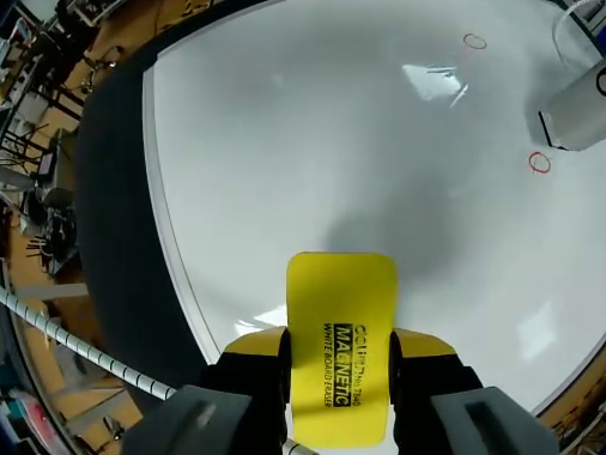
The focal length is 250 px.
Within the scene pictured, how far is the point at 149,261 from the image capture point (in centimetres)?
20.3

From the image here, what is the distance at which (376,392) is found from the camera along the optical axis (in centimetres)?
9.3

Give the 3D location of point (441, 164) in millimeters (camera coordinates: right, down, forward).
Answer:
(109, -51, 175)

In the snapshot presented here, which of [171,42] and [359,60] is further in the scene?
[171,42]

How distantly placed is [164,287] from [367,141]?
21.3 centimetres

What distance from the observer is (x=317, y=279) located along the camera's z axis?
0.103m

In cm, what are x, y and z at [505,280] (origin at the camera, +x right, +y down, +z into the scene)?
(16.7, 4.7, 15.8)

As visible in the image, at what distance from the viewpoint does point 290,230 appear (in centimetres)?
18.7

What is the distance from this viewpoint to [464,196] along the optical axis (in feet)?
0.559

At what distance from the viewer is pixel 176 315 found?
0.637ft

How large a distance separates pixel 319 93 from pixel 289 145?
2.16 inches

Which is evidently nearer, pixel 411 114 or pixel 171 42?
pixel 411 114

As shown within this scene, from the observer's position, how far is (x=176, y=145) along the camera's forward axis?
21.0 centimetres

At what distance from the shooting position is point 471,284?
6.41 inches

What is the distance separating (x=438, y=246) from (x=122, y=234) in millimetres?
291

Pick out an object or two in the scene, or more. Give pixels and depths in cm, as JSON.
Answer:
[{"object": "eraser", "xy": [340, 295], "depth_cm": 10.0}]

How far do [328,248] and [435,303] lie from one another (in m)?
0.092
